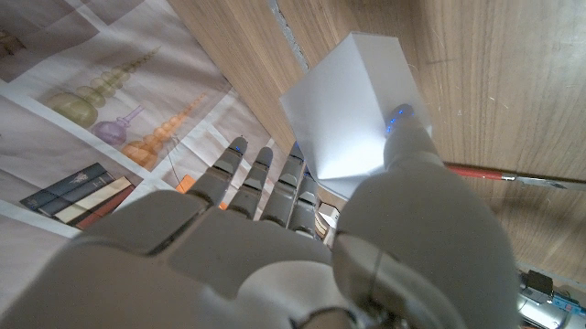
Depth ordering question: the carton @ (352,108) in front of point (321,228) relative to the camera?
Yep
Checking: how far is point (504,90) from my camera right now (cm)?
I'd say 22.2 cm.
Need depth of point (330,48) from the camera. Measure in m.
0.294 m.
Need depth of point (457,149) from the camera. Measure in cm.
31.0 cm, roughly.
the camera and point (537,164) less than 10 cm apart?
Nope
